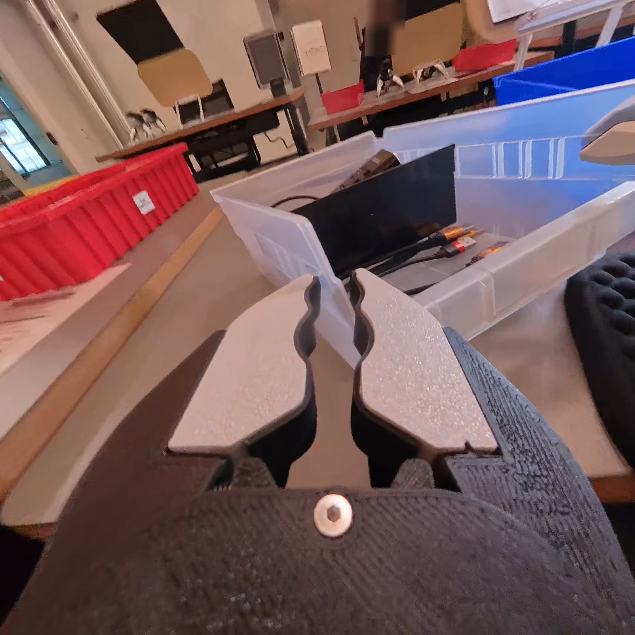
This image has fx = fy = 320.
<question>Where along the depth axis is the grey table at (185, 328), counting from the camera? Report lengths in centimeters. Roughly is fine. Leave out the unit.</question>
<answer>35</answer>
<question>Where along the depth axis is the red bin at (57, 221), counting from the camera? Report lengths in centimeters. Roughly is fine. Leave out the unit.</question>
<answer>42</answer>
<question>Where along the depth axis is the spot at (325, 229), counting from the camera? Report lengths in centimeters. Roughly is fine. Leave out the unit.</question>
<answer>25</answer>
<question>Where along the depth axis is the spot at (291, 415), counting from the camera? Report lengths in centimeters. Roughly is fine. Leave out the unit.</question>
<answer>7</answer>
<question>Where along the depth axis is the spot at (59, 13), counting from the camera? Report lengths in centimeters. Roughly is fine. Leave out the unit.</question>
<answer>361</answer>
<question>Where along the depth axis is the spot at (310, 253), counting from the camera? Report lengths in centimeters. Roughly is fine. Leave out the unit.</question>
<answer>14</answer>
